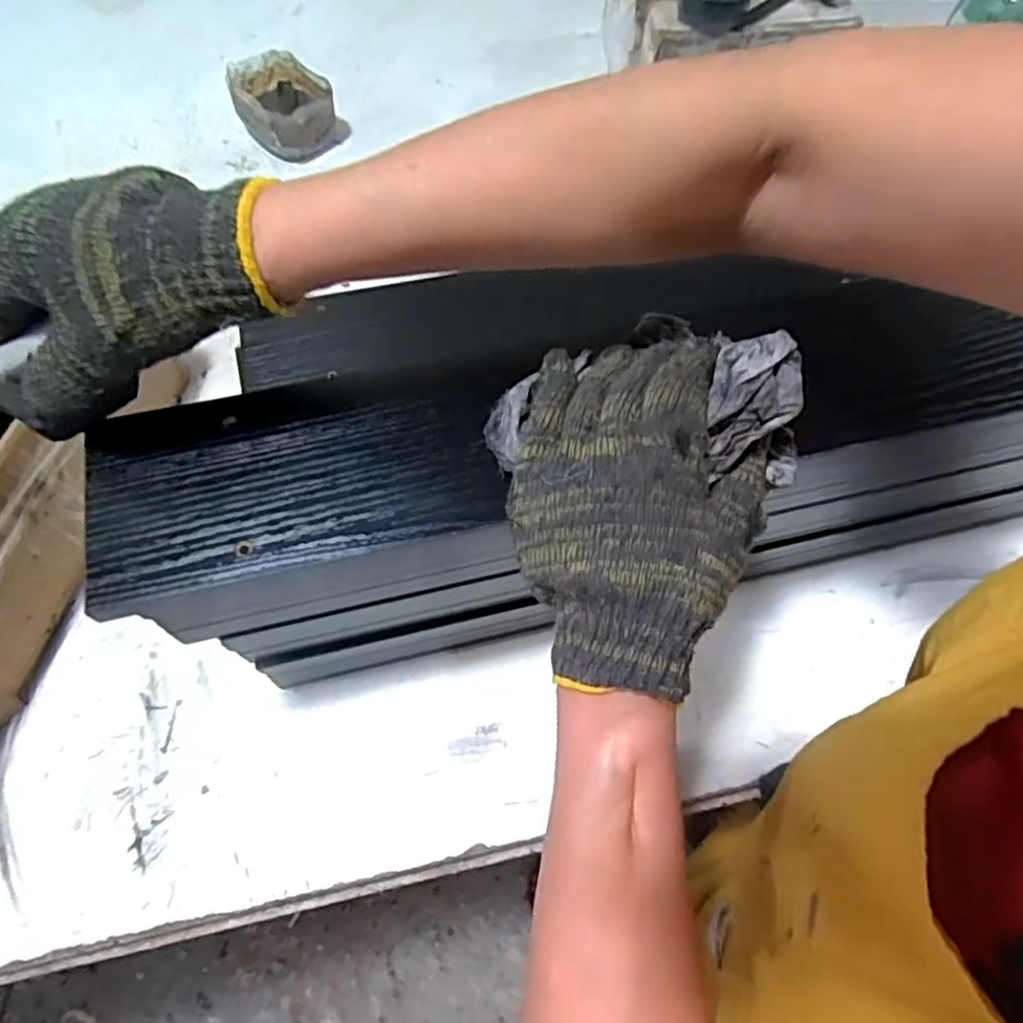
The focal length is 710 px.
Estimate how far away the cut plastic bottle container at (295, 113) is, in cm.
70.8
